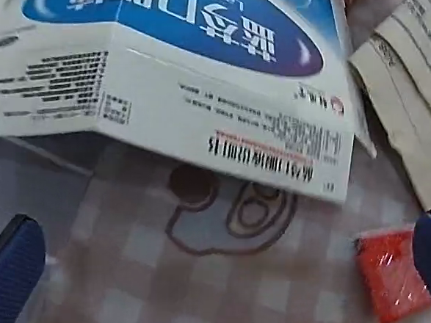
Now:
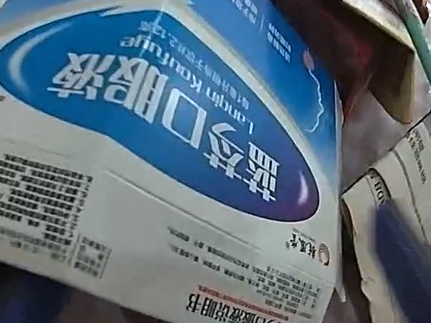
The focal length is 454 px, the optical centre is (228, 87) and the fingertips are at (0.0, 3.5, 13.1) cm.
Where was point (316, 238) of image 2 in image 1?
[326, 91]
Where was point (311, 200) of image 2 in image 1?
[314, 60]
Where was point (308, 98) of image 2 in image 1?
out of view
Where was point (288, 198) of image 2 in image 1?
[289, 59]
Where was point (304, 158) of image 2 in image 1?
[300, 27]
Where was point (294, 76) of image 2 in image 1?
out of view
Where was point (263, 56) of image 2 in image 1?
out of view
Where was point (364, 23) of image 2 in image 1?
out of view
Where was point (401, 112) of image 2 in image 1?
out of view
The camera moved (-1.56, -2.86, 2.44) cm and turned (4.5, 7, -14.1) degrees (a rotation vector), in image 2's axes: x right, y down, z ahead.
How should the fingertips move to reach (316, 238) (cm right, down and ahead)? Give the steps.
Match in image 1: (326, 91)
Lens distortion: too large to triangulate
Depth by eye ≈ 13.6 cm
Right of the camera ≈ 2.8 cm
Down from the camera ≈ 4.8 cm
Offset = (right, down, depth) − fingertips = (2.8, 4.8, 13.6) − (0.0, 3.5, 13.1) = (2.8, 1.3, 0.5) cm
Is that point where the fingertips would close? maybe
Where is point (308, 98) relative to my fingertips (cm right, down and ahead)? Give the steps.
Match in image 1: out of view, so can't triangulate
Depth by eye ≈ 16.2 cm
Right of the camera = (x − centre x) × depth ÷ focal length = (308 − 228) × 16.2 ÷ 454 = 2.9 cm
Down from the camera = (y − centre y) × depth ÷ focal length = (98 − 87) × 16.2 ÷ 454 = 0.4 cm
Offset = (right, down, depth) − fingertips = (2.9, 0.4, 16.2) − (0.0, 3.5, 13.1) = (2.9, -3.1, 3.1) cm
Is that point where the fingertips would close? no
